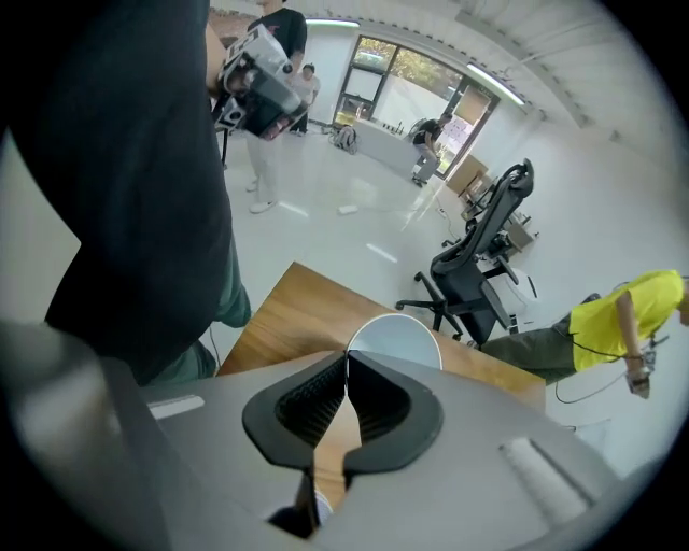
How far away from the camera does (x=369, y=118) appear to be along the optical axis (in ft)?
9.31

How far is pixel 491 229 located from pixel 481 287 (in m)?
0.32

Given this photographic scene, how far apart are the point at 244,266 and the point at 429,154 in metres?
3.27

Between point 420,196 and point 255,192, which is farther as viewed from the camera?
point 420,196

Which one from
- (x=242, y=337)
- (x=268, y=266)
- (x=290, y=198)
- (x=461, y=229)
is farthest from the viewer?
(x=461, y=229)

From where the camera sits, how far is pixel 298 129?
2.60m

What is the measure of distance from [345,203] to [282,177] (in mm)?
830

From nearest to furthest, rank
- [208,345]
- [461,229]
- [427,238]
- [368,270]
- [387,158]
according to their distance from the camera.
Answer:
[208,345] < [368,270] < [427,238] < [461,229] < [387,158]

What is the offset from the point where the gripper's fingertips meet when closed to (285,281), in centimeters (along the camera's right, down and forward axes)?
(-9.5, -3.3, 15.5)

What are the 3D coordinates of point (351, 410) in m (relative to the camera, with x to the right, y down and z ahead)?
(0.007, 0.199, 0.187)

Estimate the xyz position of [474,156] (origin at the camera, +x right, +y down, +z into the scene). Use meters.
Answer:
(2.913, -2.587, 2.688)

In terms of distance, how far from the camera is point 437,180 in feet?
11.07

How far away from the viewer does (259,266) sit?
3.552ft

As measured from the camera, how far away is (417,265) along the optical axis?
1.53m

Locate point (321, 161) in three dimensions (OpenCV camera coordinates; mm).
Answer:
(-377, -1599, 2142)

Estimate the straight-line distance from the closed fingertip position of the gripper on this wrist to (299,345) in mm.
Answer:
138

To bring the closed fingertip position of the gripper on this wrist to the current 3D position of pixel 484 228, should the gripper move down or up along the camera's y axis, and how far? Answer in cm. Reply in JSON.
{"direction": "up", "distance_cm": 24.1}

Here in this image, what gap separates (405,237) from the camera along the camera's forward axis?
67.30 inches

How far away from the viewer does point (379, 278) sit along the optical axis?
51.99 inches

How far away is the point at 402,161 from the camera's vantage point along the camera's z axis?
2.69m

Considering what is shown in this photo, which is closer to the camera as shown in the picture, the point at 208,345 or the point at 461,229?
the point at 208,345

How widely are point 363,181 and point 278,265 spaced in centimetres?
173.3

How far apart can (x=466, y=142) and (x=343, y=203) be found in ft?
12.30

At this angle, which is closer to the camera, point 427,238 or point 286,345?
point 286,345

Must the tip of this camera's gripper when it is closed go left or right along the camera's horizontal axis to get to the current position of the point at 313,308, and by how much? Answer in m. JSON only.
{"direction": "left", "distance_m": 0.046}

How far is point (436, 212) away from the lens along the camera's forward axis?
2.33 meters

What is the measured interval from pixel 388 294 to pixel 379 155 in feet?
9.24
